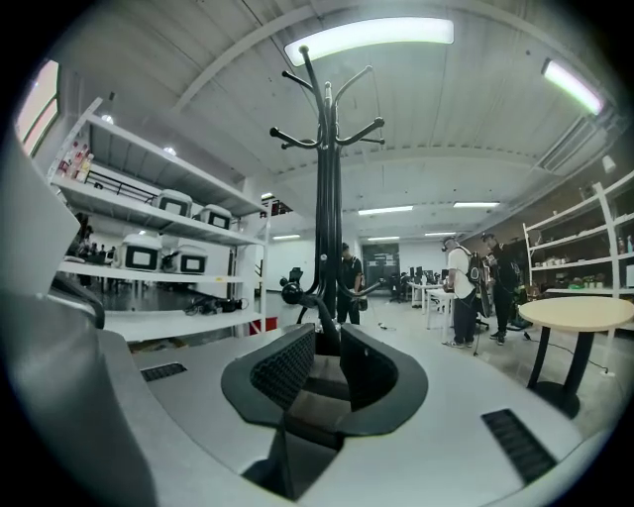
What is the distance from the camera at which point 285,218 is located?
5.106 meters

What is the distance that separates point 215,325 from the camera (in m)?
1.044

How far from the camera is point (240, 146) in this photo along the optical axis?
70.10 inches

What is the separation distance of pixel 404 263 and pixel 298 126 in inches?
188.69

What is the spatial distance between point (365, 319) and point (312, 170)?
10.859 feet

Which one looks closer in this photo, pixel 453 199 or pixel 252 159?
pixel 252 159

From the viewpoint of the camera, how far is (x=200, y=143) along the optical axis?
132.8 centimetres

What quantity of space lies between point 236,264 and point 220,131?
72.83 inches

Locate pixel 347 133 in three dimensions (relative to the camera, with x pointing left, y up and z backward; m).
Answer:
(-0.310, 1.589, -1.666)

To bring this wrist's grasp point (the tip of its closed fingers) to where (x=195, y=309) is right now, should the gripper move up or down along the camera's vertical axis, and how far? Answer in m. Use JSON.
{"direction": "down", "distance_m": 0.526}

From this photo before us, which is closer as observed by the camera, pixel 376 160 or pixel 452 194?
pixel 376 160

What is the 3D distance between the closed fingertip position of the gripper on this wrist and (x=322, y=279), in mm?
167

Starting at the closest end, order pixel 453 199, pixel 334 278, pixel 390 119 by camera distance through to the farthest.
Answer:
pixel 334 278 → pixel 390 119 → pixel 453 199

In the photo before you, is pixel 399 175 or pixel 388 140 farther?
pixel 399 175

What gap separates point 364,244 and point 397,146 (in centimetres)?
374.0

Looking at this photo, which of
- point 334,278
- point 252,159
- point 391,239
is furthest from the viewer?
point 391,239

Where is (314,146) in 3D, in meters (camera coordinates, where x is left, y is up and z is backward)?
(0.021, 0.245, -0.301)

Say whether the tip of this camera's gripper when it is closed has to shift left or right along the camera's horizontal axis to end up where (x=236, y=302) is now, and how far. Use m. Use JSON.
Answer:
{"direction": "left", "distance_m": 1.029}

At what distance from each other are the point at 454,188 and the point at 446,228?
7.217 ft

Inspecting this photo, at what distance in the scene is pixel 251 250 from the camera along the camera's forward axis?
194.7 cm

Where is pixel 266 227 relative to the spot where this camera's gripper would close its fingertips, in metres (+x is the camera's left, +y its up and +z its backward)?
(0.674, 0.364, -1.616)

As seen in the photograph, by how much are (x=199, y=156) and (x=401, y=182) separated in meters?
3.871

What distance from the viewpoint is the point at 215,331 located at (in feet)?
5.250

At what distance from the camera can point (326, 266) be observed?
0.891ft

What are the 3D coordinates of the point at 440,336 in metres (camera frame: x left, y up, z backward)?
(-1.951, -1.393, -1.951)

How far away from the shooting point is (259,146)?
1.852 meters

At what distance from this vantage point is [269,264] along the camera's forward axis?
539.7 cm
